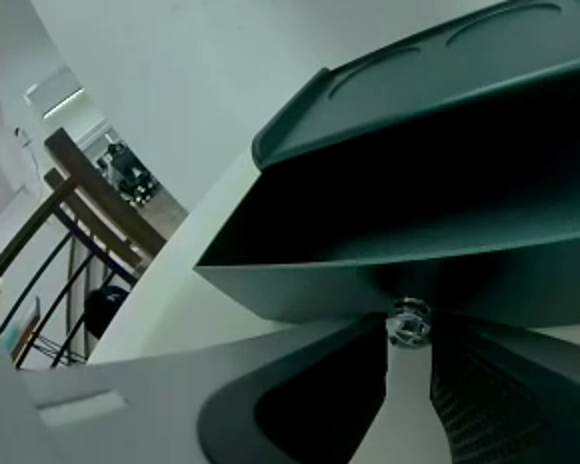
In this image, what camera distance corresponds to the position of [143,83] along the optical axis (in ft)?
2.187

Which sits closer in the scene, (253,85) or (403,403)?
(403,403)

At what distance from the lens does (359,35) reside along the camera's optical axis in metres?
0.333

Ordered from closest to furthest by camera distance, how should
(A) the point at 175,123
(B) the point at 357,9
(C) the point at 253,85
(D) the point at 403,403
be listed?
(D) the point at 403,403 → (B) the point at 357,9 → (C) the point at 253,85 → (A) the point at 175,123

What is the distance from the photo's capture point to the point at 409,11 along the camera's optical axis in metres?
0.274

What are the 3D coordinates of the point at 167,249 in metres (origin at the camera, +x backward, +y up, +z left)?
(-0.459, -0.027, 0.176)

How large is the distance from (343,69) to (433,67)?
0.127 metres

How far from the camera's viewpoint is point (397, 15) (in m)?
0.286

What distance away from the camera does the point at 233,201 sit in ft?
1.395

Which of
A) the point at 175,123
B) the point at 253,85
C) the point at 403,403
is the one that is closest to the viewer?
the point at 403,403

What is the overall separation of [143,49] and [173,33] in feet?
0.392

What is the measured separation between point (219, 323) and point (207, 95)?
45.7 centimetres

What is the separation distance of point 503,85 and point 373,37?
28.7 cm

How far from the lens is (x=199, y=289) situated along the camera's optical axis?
342 millimetres

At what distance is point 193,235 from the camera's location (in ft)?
1.425

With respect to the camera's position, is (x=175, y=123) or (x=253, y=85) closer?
(x=253, y=85)

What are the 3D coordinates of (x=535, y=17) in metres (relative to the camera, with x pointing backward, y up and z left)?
(-0.110, 0.130, -0.137)

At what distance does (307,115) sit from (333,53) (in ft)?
0.727

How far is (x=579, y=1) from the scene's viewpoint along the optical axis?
3.48 inches

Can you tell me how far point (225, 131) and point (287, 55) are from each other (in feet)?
0.845

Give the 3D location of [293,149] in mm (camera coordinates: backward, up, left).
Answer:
(-191, 51, 0)

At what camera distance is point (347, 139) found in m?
0.163
